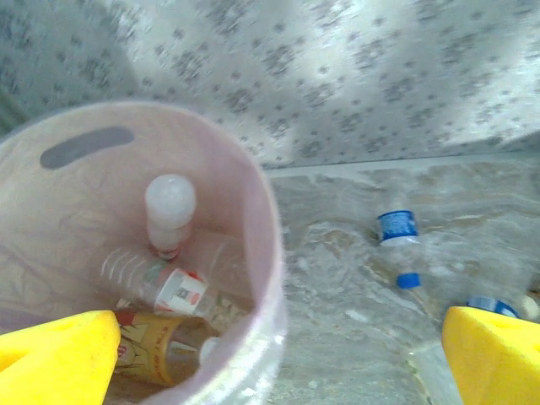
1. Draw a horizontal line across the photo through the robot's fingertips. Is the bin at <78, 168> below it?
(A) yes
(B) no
B
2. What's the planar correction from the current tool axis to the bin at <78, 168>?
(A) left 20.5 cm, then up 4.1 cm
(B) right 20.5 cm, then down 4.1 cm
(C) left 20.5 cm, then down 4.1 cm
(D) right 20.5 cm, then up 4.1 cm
C
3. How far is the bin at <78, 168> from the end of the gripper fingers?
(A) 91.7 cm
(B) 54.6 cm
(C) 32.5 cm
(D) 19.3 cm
C
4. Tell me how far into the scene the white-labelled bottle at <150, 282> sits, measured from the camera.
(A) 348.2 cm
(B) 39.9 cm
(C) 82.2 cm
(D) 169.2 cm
B
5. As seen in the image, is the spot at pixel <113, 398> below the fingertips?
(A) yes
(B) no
A
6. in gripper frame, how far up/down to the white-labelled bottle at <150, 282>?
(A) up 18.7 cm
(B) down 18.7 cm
B
